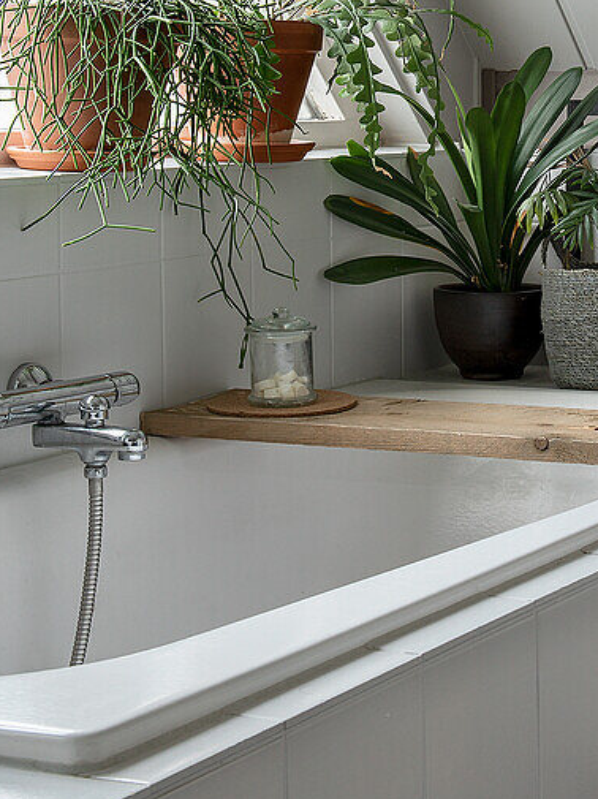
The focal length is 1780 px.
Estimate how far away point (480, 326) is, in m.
2.998
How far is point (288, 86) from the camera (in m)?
2.664
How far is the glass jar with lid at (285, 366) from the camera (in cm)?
255.7
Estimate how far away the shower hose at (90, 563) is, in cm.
211.5
